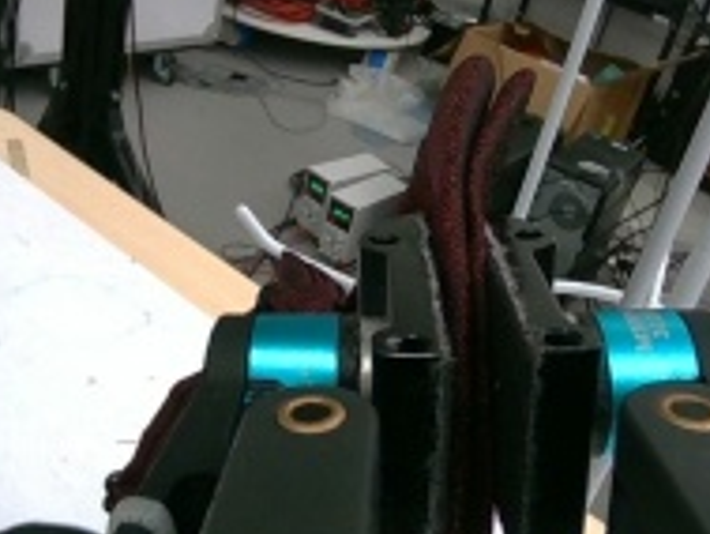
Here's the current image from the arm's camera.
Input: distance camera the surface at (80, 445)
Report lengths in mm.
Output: roughly 407 millimetres
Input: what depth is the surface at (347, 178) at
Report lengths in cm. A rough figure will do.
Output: roughly 188 centimetres
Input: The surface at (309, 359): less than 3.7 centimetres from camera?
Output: no
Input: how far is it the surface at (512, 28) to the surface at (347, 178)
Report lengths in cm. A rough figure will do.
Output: roughly 121 centimetres
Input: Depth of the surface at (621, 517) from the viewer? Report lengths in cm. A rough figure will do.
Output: roughly 8 centimetres
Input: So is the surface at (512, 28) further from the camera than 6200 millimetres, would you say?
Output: no
